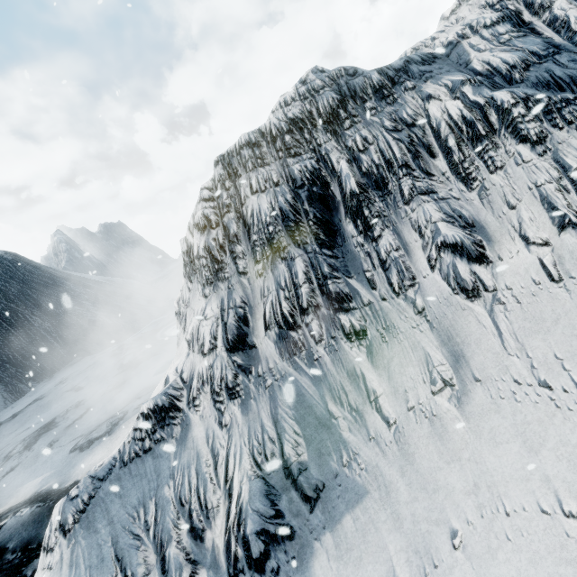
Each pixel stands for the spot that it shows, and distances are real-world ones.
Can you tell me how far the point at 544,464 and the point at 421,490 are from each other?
3.52ft

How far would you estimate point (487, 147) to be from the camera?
13.5 feet

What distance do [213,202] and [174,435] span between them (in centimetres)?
405

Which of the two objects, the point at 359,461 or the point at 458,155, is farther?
the point at 458,155

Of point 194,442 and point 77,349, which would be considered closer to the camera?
point 194,442

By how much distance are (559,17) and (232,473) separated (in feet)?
29.4

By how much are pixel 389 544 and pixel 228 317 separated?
129 inches

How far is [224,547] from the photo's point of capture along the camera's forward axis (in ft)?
9.60

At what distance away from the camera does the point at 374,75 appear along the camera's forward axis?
5312 millimetres

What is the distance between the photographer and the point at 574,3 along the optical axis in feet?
16.4

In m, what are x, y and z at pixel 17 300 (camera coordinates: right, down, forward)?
(-18.40, 0.83, 19.59)

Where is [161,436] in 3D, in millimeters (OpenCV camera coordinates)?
(-1780, 2084, 4055)

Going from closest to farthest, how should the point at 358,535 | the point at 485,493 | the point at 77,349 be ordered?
the point at 485,493
the point at 358,535
the point at 77,349

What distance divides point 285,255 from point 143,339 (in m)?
14.8

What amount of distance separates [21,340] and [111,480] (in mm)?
20542

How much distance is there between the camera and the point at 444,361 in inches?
135

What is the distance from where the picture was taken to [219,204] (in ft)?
18.1

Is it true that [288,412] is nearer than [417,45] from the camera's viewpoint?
Yes

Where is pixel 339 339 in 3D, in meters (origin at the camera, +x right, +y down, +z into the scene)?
(0.72, 0.72, 4.05)

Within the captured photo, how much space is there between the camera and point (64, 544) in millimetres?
3301

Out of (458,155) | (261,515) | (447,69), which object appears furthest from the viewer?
(447,69)

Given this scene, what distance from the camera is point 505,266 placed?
3621mm

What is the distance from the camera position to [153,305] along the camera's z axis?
25797 millimetres
